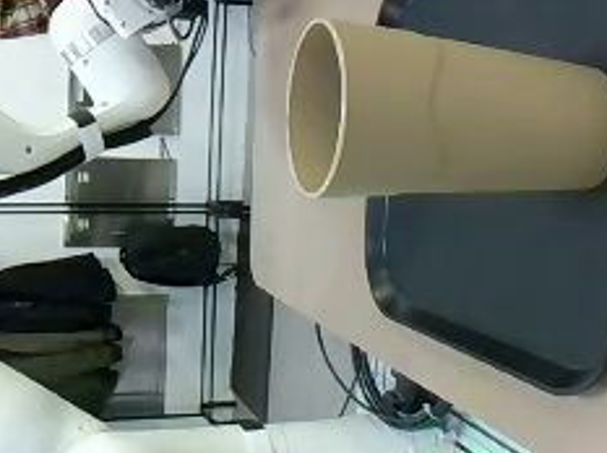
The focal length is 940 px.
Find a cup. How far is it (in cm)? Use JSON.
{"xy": [392, 108], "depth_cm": 40.6}
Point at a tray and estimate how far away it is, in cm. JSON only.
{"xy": [514, 277], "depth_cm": 56.4}
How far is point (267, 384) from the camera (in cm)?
414.9
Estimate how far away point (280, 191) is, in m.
1.055
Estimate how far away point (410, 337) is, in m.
0.718
